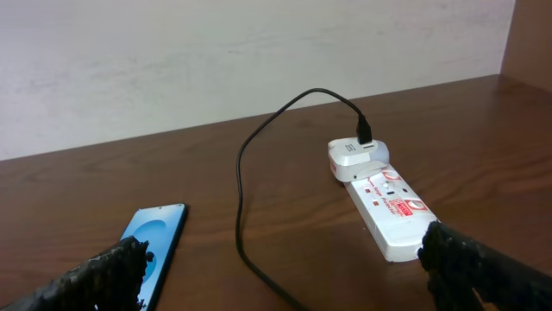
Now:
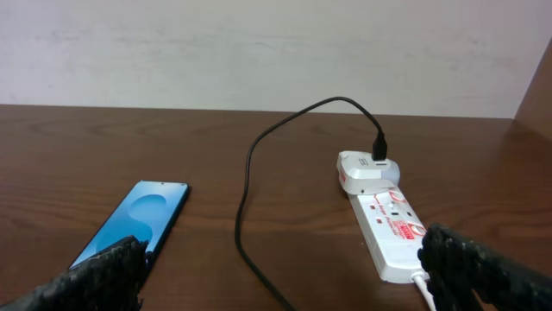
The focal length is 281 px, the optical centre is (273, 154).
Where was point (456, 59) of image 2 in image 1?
[429, 26]
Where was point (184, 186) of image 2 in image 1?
[181, 206]
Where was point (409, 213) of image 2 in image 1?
[405, 190]
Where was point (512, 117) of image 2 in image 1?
[498, 72]
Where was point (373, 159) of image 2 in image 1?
[360, 143]
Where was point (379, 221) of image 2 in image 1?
[375, 203]
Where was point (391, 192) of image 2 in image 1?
[384, 172]
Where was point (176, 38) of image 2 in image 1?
[150, 63]
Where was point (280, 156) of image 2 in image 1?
[272, 158]
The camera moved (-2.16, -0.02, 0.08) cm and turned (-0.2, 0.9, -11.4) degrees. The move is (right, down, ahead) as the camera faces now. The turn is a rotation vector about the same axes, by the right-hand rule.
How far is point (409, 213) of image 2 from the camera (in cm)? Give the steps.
Same point in image 1: (405, 190)
Lens distortion: small
With the camera's turn undone = (405, 190) rotated by (0.2, -0.9, 11.4) degrees = (390, 214)
Disparity in x = 390 - 409 = -19 px
Pixels from centre = 390 - 273 = 117 px
Depth = (focal length * move right - pixels from centre * move ahead) / disparity = (281 * (-2.16) - 117 * 0.08) / (-19) = (-606.96 - 9.36) / (-19) = -616.32 / (-19) = 32.4 cm
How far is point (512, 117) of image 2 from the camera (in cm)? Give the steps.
Same point in image 1: (498, 72)
Lens distortion: small
With the camera's turn undone = (498, 72) rotated by (0.2, -0.9, 11.4) degrees = (503, 117)
Disparity in x = 503 - 512 = -9 px, too small to triangulate
Depth ≈ 62.4 cm
